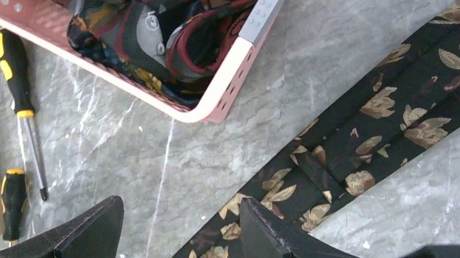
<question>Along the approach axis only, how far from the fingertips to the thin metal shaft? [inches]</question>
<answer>5.3</answer>
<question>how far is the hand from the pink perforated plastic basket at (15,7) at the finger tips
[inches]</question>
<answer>12.0</answer>
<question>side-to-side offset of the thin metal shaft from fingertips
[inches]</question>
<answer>6.6 to the left</answer>
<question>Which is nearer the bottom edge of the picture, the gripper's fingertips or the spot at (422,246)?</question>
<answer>the spot at (422,246)</answer>
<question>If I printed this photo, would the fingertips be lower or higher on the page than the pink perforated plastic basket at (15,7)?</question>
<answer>lower</answer>
